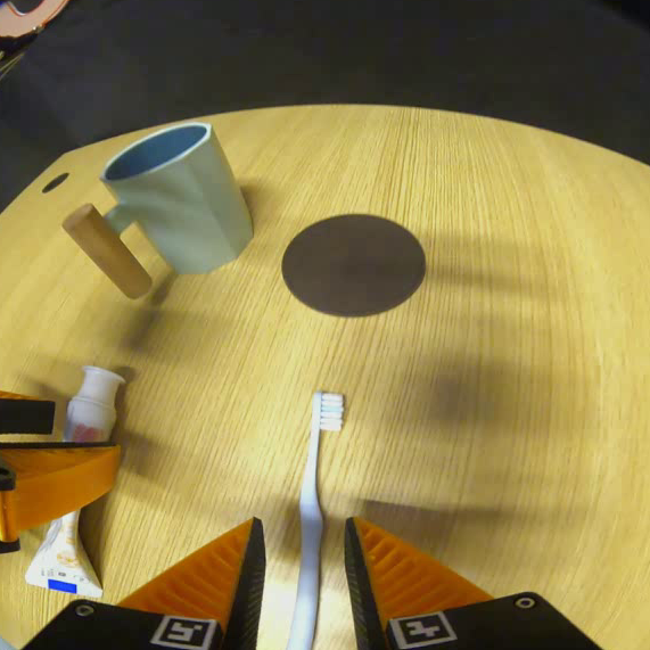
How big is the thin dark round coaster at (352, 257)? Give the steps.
True size ≈ 9.5 cm
Opposite edges: (282, 265), (425, 265)
Apparent size = 425 − 282 = 143 px
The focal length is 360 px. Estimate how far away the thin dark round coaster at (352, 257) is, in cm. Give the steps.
Distance from the camera = focal length × true size ÷ apparent size = 360 × 9.5 ÷ 143 = 23.9 cm
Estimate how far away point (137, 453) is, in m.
0.203
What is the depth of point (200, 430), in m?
0.202
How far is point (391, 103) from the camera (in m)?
0.308
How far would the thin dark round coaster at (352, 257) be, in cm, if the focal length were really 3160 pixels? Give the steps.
Distance from the camera = focal length × true size ÷ apparent size = 3160 × 9.5 ÷ 143 = 209.9 cm
